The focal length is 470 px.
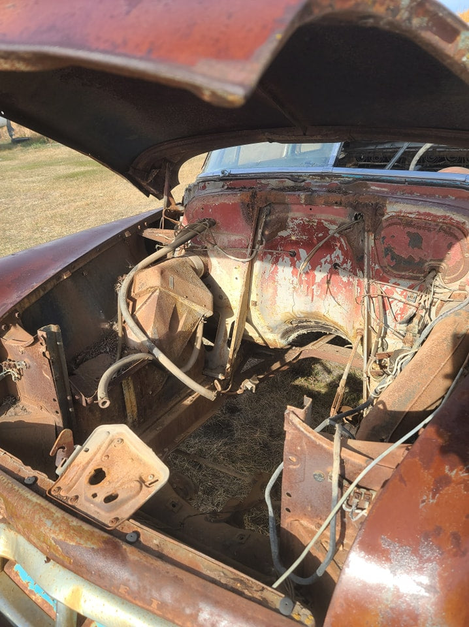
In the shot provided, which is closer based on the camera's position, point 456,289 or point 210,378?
point 456,289

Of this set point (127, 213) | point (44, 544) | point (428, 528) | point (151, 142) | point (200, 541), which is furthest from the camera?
point (127, 213)

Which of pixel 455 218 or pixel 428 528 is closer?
pixel 428 528

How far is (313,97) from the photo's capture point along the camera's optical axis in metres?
1.65

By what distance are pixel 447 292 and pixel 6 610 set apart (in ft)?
6.76

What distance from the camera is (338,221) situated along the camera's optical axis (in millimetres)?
2322

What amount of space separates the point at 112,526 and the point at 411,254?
1655 mm

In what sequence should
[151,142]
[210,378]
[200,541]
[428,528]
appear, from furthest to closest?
[210,378], [151,142], [200,541], [428,528]

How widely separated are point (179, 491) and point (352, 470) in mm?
1329

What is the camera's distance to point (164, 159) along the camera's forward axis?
8.36 ft

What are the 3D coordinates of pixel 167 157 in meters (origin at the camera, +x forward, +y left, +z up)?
(2.49, 0.35, 0.82)

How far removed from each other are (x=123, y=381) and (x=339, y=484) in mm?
1253

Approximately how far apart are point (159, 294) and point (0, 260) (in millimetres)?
975

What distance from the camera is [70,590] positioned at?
1438 mm

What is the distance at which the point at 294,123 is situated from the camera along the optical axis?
74.9 inches

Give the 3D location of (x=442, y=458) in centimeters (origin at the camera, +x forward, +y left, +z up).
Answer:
(124, -54, -38)

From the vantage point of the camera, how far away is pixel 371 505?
4.09ft

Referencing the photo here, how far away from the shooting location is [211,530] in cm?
196

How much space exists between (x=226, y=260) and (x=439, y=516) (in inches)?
71.5

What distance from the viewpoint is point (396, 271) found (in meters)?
2.22

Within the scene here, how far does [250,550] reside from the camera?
182 centimetres

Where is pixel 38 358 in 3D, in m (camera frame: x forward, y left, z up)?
(2.02, 0.84, -0.19)

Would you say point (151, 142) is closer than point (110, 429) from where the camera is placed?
No
